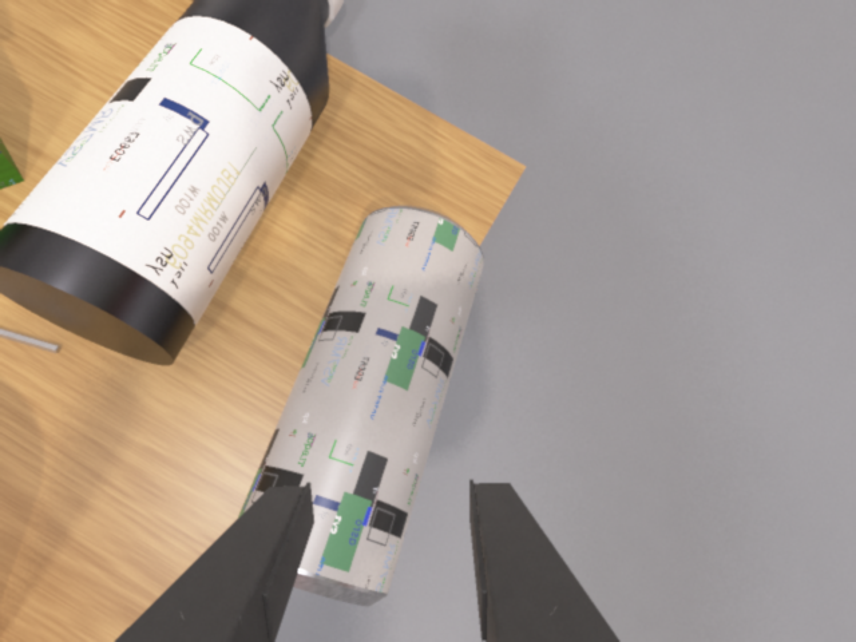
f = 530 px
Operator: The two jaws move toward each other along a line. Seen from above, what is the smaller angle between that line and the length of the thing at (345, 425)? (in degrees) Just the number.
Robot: 72
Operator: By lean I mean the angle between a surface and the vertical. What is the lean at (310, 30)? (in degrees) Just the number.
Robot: 38
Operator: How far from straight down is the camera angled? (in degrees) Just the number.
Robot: 25
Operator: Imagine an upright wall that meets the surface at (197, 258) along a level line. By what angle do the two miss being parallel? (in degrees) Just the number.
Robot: 27
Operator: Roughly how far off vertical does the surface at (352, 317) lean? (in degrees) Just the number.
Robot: 57
